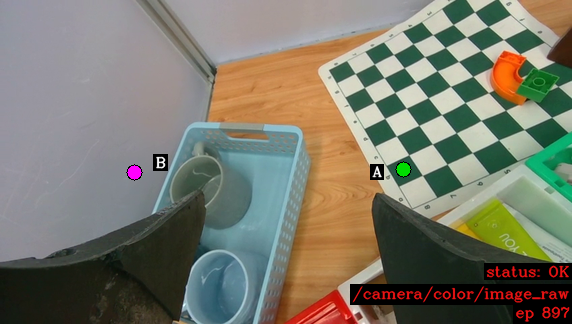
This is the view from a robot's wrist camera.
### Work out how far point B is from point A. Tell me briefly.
Estimated: 42 cm.

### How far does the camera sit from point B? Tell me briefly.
Depth: 47 cm.

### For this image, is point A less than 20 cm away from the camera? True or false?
false

